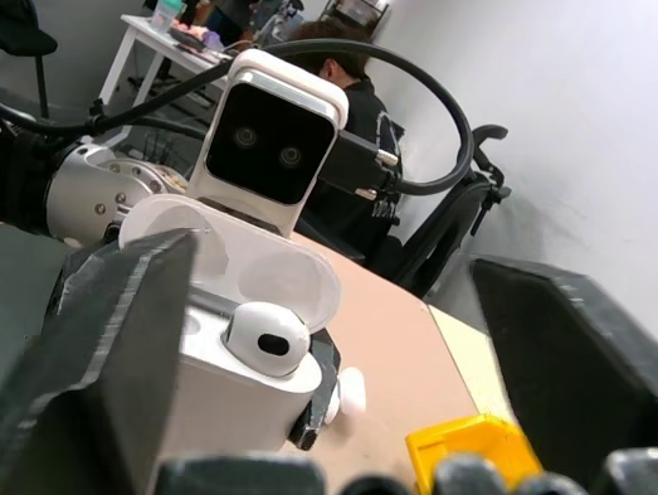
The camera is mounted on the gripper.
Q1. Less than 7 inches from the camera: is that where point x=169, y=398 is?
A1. Yes

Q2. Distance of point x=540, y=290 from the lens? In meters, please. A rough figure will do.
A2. 0.08 meters

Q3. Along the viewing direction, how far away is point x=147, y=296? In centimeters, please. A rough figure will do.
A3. 7 centimeters

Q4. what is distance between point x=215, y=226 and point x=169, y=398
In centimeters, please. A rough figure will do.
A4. 7 centimeters

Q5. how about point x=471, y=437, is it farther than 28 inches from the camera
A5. No

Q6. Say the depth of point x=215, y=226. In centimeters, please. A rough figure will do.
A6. 14 centimeters

